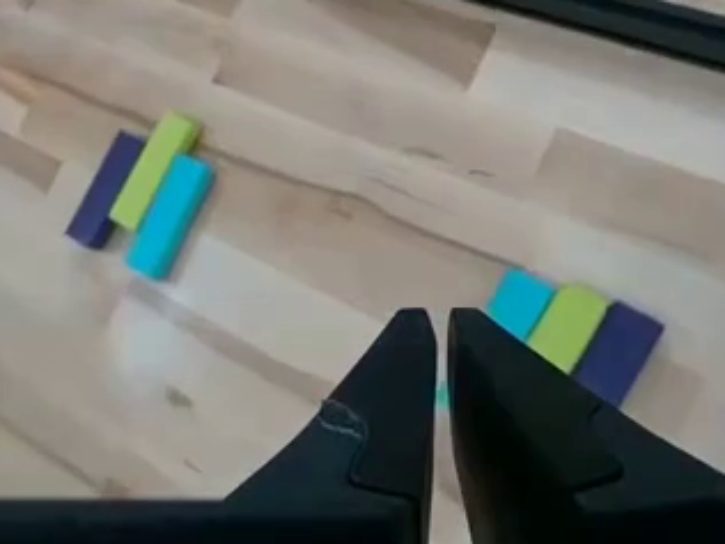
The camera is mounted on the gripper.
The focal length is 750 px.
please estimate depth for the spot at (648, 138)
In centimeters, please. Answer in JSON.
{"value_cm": 36.5}
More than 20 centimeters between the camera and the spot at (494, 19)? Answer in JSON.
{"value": true}
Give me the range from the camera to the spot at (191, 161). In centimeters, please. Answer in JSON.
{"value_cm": 45.2}
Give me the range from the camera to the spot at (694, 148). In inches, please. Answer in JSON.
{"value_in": 14.0}
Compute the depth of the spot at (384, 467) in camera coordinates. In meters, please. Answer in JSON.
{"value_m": 0.064}
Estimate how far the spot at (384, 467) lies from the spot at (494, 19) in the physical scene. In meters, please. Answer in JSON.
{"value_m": 0.384}
